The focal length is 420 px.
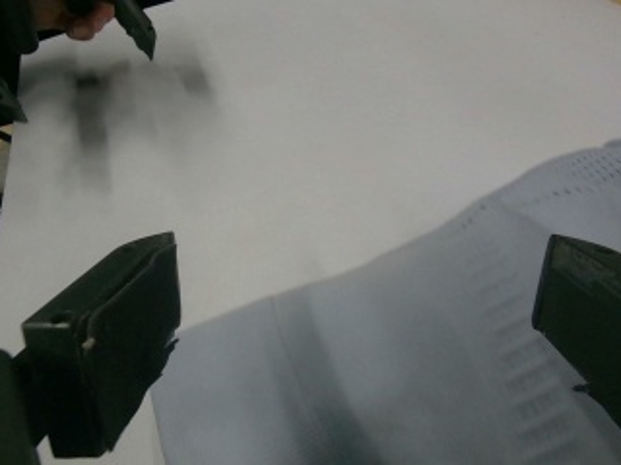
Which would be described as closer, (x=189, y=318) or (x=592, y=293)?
(x=592, y=293)

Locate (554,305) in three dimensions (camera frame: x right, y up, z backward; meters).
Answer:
(0.052, -0.015, -0.088)

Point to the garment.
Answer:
(445,310)

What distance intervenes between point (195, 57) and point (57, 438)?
0.383 m

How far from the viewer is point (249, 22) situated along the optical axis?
0.415 metres

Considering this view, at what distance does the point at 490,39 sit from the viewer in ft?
1.116

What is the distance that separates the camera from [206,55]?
1.270 feet

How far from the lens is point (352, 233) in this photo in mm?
237

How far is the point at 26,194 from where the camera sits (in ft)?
0.983

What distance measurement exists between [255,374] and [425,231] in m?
0.118

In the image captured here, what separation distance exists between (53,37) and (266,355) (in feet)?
1.506

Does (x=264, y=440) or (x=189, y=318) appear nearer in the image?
(x=264, y=440)

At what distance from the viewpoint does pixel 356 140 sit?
285 mm

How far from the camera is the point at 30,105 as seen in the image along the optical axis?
1.230 ft

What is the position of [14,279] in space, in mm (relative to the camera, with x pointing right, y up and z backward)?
(-177, -28, -251)

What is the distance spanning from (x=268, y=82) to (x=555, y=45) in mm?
226

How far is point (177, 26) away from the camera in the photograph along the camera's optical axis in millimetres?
433
